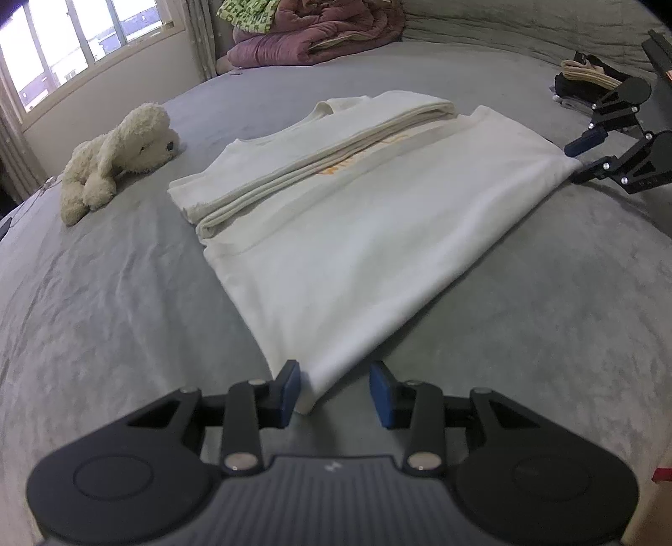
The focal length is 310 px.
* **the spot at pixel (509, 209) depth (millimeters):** 203
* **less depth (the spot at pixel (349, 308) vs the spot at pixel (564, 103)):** spot at pixel (349, 308)
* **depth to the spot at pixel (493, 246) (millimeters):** 195
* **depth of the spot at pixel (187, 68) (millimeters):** 1644
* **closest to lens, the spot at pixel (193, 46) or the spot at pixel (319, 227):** spot at pixel (319, 227)
